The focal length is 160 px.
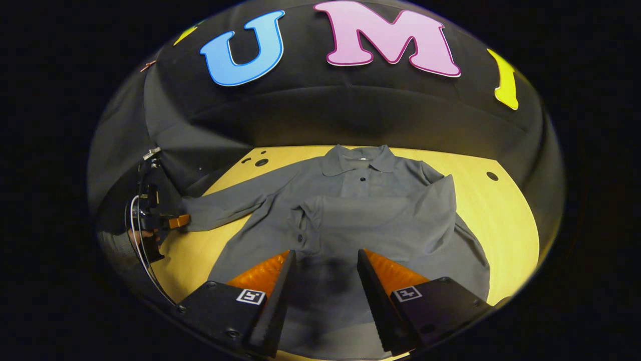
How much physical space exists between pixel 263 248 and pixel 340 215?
16.7 cm

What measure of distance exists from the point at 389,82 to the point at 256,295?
1.717ft

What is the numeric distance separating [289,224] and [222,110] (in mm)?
571

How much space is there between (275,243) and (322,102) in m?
0.451

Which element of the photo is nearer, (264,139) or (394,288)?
(394,288)

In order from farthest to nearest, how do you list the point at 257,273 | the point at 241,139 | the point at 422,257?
the point at 241,139 > the point at 422,257 > the point at 257,273

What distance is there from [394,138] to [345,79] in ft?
0.915

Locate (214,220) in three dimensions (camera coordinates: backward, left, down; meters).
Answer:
(-0.330, 0.267, 0.102)

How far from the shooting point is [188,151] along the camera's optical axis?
0.563 metres

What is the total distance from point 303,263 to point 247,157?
1.912 feet

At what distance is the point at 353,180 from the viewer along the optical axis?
1.364 ft

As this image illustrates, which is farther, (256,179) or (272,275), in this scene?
(256,179)

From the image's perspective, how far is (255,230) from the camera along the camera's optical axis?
1.015 ft

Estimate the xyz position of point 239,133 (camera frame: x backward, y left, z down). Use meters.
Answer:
(-0.600, 0.354, -0.253)

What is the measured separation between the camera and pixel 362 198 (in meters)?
0.352

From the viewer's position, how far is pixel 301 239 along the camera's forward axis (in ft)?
0.880

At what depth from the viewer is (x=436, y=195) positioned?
27.7 cm

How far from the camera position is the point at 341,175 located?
439mm

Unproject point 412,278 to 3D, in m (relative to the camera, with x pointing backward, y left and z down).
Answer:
(-0.079, -0.062, 0.072)

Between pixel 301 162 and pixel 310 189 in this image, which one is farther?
pixel 301 162

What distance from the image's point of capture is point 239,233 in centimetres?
29.6

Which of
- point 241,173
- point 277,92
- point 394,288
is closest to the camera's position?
point 394,288

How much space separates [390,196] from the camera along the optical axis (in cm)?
33.8
